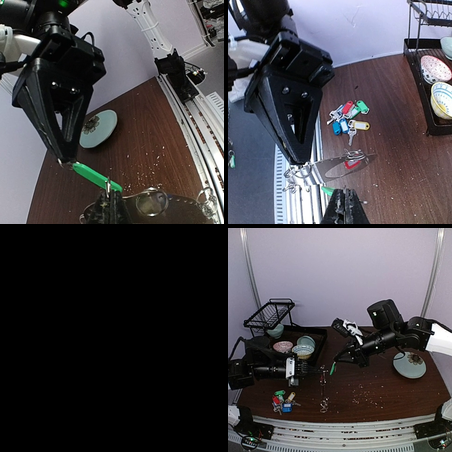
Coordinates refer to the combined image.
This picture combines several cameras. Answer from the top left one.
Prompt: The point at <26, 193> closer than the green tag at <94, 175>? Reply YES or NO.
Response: NO.

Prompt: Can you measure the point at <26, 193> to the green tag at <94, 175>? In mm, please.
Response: About 700 mm.

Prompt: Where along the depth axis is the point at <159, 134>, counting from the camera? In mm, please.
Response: About 462 mm.

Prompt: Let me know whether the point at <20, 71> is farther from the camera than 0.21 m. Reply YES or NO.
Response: NO.

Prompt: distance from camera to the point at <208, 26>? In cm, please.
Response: About 72.7 cm.

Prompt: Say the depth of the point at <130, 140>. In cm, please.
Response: About 52.2 cm.

